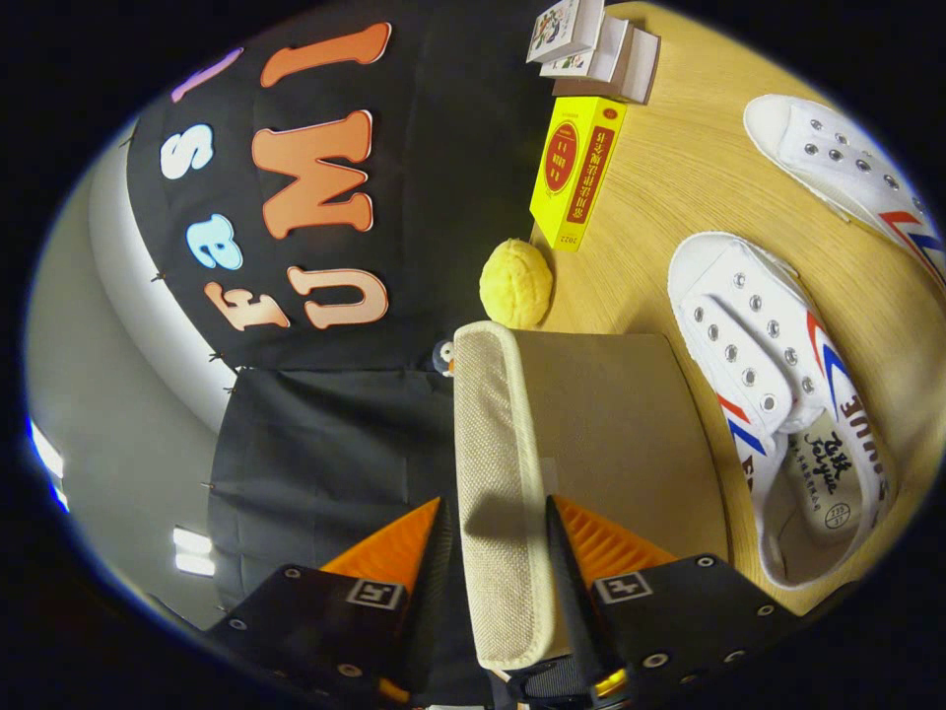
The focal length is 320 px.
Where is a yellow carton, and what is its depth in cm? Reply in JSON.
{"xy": [592, 136], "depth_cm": 27.9}
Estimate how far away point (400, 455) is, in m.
1.093
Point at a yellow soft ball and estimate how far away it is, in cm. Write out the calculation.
Position in the image: (513, 274)
Edges: (480, 277), (550, 290)
Size in pixels = sqrt((550 - 480)^2 + (290 - 277)^2) = 71 px
True size: about 12.1 cm
Depth = focal length * true size / size in pixels = 320 * 12.1 / 71 = 54.5 cm
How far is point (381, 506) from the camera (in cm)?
97.1
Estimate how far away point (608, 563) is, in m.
0.077
